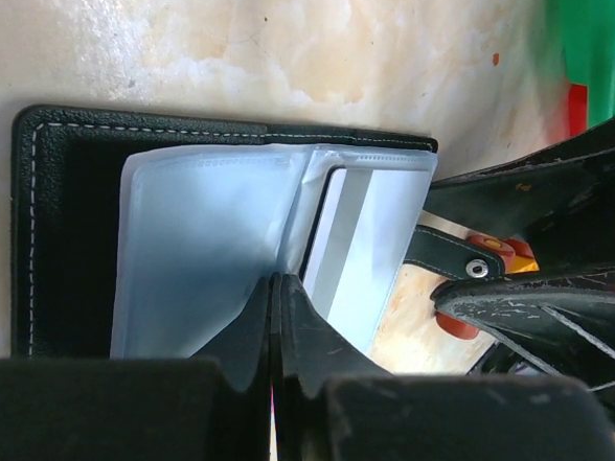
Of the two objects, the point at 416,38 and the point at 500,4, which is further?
the point at 500,4

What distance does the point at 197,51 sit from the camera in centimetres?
10.0

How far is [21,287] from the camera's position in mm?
91

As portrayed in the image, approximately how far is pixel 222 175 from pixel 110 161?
0.03 m

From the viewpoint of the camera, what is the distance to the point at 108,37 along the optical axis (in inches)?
3.35

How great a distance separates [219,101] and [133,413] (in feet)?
0.30

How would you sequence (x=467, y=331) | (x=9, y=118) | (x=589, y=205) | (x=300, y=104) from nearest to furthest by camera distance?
(x=9, y=118) → (x=300, y=104) → (x=589, y=205) → (x=467, y=331)

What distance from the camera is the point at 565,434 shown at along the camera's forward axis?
0.107 feet

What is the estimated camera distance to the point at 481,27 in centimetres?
18.6

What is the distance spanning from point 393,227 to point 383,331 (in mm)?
93

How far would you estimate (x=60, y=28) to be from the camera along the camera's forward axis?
0.08m

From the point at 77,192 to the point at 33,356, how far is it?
0.04 metres

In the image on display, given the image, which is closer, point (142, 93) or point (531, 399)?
point (531, 399)

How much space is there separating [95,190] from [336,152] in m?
0.07

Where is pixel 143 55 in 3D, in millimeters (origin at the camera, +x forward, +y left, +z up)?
(92, 34, 36)

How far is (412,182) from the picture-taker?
0.18 m

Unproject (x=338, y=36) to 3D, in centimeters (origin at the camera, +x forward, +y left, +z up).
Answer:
(13.0, -0.9, 5.6)

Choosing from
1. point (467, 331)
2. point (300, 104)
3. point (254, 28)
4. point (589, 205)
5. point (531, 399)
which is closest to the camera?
point (531, 399)

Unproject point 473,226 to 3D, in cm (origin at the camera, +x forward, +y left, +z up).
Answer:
(22.2, -7.9, 0.2)

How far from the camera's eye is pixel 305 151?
0.434 feet

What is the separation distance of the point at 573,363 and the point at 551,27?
0.17 metres

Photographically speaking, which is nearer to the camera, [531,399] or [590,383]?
[531,399]

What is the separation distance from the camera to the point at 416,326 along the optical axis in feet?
0.94
